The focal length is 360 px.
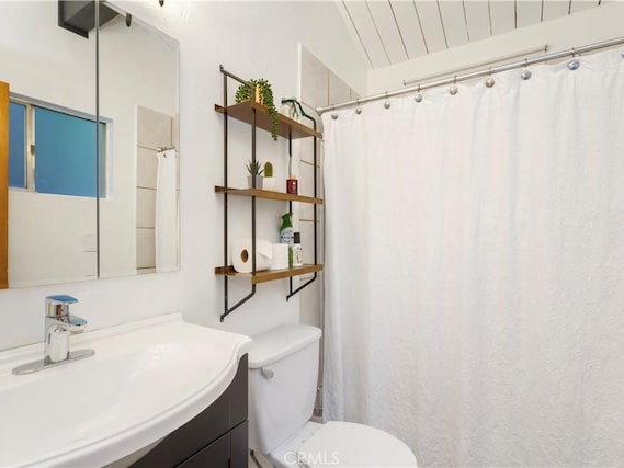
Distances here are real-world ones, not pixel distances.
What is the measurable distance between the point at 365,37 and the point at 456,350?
185 centimetres

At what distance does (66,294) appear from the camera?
2.81ft

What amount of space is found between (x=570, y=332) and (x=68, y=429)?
1.62 meters

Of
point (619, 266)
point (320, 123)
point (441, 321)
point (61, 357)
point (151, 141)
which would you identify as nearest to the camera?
point (61, 357)

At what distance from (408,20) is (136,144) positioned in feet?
5.71

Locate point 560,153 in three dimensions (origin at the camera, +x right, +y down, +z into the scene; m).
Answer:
(0.95, -0.31, 1.39)

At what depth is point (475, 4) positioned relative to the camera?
1.91 meters

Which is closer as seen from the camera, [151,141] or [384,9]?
[151,141]

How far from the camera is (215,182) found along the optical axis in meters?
1.26

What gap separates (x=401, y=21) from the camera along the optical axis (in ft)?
6.67

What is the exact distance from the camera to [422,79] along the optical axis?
2.30 meters

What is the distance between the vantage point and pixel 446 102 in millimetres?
1579

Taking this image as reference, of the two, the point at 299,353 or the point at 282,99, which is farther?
the point at 282,99

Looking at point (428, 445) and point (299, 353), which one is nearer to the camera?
point (299, 353)

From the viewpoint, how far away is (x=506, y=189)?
4.81 ft

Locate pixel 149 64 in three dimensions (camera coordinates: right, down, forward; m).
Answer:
(-0.49, -0.51, 1.05)

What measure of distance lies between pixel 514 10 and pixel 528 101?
0.85 metres

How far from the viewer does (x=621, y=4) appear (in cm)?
182

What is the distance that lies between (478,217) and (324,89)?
40.9 inches

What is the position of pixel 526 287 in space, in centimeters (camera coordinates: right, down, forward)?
(86, 21, 144)

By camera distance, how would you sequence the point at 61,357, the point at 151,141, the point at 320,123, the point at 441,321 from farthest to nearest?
the point at 320,123
the point at 441,321
the point at 151,141
the point at 61,357

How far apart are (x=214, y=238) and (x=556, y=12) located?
2131mm

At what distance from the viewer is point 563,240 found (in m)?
1.38
